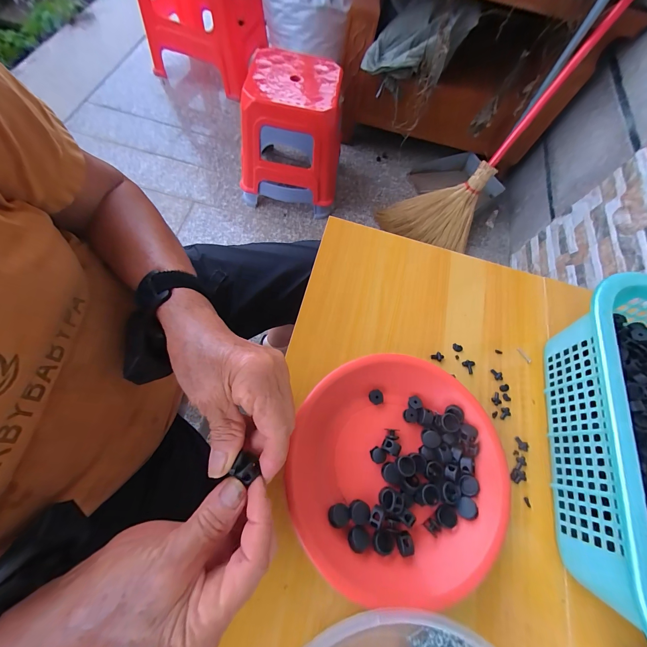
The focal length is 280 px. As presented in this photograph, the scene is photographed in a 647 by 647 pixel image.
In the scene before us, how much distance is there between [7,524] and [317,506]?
22.9 cm

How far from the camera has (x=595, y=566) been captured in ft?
0.72

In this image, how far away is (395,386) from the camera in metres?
0.29

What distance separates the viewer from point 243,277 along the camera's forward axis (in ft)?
1.28

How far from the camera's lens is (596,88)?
0.85 meters

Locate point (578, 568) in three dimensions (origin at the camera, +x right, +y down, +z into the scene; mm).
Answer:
(210, 201, 234)

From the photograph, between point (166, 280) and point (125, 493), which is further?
point (125, 493)

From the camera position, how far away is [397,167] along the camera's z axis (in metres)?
1.15

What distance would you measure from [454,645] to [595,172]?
1060 millimetres

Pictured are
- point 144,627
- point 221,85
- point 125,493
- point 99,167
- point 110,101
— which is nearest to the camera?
point 144,627

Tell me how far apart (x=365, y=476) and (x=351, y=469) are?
15 mm

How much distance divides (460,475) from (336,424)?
121 mm

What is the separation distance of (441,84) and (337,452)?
1.18 meters

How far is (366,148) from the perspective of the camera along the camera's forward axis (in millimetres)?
1140

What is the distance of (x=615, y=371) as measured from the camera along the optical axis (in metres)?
0.23

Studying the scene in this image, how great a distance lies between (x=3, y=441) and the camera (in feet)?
0.62

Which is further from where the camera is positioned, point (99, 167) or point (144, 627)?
point (99, 167)

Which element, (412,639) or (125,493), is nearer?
(412,639)

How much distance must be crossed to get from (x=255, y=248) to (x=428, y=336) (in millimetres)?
267

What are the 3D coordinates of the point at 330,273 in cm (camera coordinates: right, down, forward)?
(0.8, -5.9, 33.4)

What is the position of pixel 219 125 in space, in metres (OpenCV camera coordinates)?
(-0.401, -0.764, 1.096)

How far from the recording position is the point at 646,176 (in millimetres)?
638

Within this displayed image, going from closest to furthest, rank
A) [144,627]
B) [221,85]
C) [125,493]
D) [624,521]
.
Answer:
[144,627], [624,521], [125,493], [221,85]
